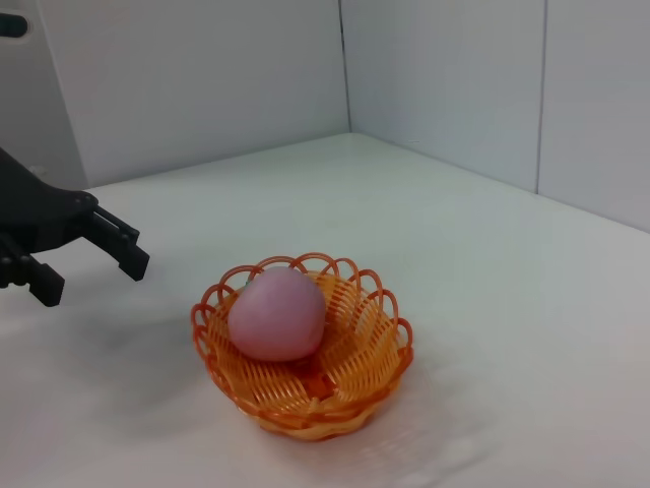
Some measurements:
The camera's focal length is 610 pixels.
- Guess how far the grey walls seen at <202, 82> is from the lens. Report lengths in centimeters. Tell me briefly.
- About 84.9 cm.
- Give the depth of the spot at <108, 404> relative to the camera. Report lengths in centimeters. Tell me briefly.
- It's 38.9 cm away.
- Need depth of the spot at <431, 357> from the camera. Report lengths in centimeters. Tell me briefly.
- It's about 40.0 cm away.
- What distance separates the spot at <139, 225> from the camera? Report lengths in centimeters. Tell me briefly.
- That's 67.8 cm.
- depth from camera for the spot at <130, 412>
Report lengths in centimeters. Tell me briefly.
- Approximately 37.9 cm.
